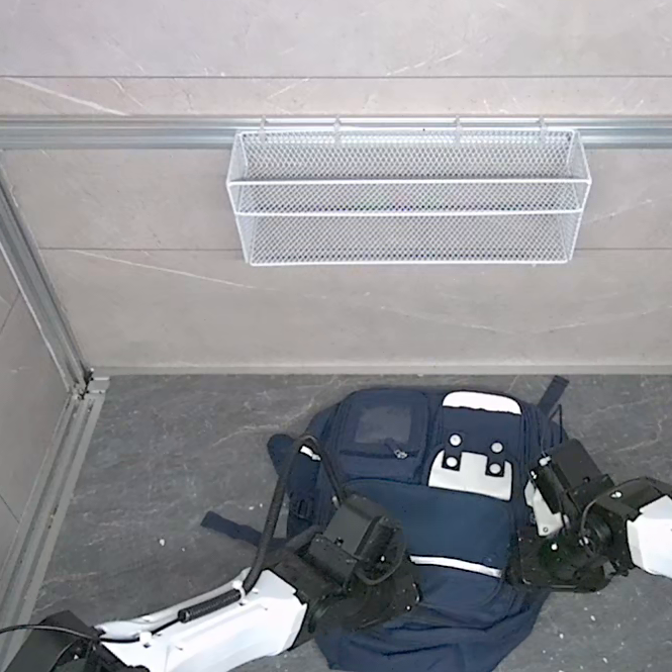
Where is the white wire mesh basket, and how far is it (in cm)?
(488, 205), 89.7 cm
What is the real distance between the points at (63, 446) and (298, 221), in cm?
54.7
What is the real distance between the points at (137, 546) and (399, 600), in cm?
43.0
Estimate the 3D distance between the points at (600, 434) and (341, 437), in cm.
41.1
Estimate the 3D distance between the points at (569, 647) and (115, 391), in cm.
81.5
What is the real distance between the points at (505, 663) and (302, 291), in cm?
62.6
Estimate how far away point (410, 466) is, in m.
1.01
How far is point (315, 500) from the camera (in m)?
1.01
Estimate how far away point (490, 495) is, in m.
0.98
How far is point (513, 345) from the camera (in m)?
1.23
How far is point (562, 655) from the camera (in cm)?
92.1
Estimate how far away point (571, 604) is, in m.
0.97
